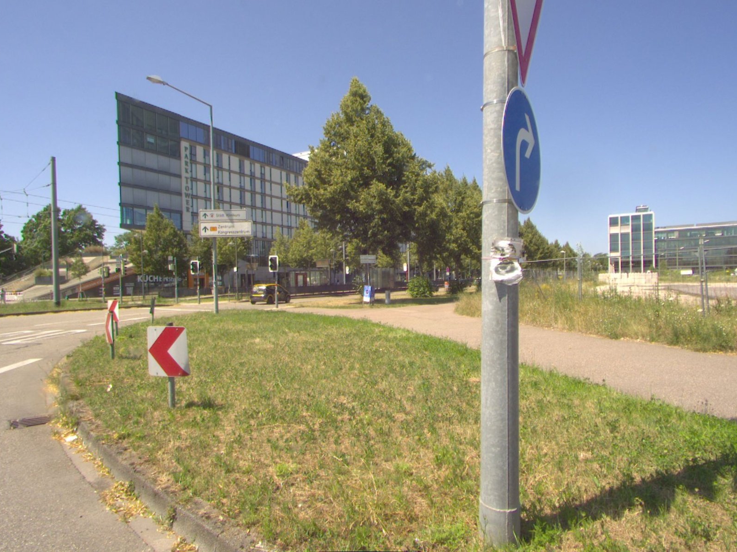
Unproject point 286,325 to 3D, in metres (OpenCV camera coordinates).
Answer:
(-2.69, 1.57, 14.72)

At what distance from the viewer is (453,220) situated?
47.5m

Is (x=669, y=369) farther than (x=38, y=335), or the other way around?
(x=38, y=335)

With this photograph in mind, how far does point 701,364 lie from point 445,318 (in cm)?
977

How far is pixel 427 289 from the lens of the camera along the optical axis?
39.6 metres

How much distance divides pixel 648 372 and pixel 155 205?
250 ft

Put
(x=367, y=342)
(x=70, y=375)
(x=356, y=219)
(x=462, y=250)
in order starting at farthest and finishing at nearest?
(x=462, y=250), (x=356, y=219), (x=367, y=342), (x=70, y=375)

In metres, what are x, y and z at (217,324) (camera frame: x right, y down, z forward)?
(-5.17, 1.60, 15.33)

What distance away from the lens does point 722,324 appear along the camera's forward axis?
8.40 metres

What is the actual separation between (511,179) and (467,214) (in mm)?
45064

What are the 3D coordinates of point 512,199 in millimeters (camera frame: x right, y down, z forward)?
(709, -362, 2238)

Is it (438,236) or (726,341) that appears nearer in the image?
(726,341)

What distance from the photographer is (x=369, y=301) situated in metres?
26.4

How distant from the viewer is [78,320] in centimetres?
1857

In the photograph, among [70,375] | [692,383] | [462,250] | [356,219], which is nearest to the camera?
[692,383]

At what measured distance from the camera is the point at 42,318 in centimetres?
1908

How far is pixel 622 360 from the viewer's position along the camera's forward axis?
7.92m

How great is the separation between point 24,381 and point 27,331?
9256 millimetres

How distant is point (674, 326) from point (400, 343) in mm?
5497

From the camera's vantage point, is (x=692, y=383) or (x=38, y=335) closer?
(x=692, y=383)

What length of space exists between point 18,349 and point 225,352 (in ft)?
18.6

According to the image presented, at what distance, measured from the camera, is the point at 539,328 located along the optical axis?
12933mm

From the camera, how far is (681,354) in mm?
8311
